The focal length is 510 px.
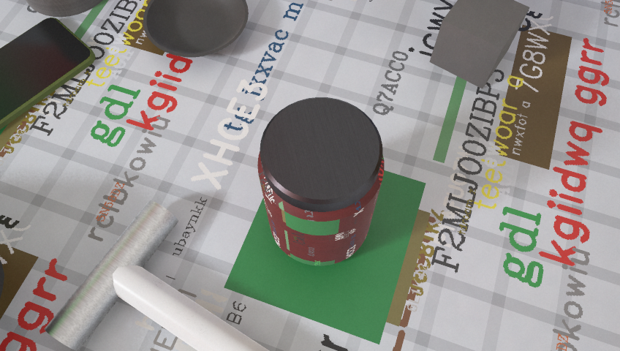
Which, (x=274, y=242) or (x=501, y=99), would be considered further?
(x=501, y=99)

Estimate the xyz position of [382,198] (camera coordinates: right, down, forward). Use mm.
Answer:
(57, 18, 405)

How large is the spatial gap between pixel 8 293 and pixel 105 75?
20.0 centimetres

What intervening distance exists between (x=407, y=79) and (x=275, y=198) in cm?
21.4

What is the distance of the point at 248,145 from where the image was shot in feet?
1.402

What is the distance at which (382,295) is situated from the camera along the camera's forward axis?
0.371 m

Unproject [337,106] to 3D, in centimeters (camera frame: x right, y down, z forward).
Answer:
(1.6, -4.1, 30.6)

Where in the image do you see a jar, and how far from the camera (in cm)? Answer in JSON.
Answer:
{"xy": [320, 178], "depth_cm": 28.5}

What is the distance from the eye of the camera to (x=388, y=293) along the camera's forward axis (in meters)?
0.371

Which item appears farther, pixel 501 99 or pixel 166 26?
pixel 166 26

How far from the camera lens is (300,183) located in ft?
0.930

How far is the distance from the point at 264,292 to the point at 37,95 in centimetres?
26.4

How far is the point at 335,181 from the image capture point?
28.4cm

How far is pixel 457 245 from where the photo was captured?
0.387 meters

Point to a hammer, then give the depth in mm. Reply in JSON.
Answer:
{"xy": [142, 293], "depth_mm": 347}

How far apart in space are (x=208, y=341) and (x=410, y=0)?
0.363 metres

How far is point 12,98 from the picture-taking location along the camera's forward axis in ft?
1.444

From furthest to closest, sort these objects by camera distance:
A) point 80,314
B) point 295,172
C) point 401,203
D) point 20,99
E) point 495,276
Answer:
point 20,99 → point 401,203 → point 495,276 → point 80,314 → point 295,172

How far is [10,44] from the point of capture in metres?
0.467
